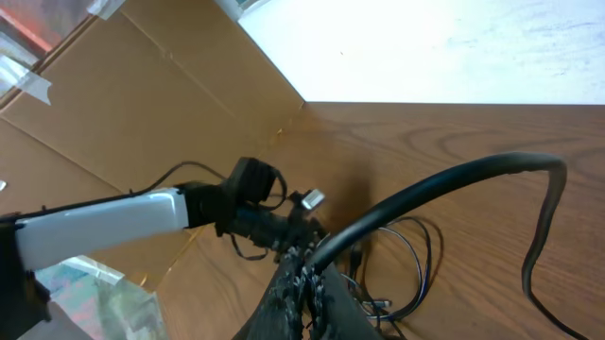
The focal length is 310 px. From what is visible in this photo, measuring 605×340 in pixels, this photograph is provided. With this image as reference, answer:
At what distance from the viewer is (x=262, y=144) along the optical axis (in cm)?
106.8

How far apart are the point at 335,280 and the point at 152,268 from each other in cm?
105.8

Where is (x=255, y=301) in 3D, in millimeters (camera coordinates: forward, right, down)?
(646, -93, 281)

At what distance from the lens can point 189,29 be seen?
0.86 meters

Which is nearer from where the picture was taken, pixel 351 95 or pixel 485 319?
pixel 485 319

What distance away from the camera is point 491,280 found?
0.39 meters

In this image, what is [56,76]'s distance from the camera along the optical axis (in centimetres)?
74.4

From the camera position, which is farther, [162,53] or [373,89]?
[162,53]

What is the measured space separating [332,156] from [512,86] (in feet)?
1.35

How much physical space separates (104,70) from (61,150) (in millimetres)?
234

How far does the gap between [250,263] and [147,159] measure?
17.28 inches

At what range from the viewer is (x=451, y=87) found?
59.6 centimetres

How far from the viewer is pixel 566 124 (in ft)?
1.49

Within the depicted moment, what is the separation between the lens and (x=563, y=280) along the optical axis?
34.6 cm

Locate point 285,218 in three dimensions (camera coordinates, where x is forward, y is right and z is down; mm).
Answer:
(508, -23, 83)

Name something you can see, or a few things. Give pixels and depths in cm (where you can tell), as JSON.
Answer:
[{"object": "strand", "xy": [444, 179]}, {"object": "coil", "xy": [416, 274], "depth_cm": 46.1}]

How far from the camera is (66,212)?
338 mm

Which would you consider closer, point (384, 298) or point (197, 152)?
point (384, 298)
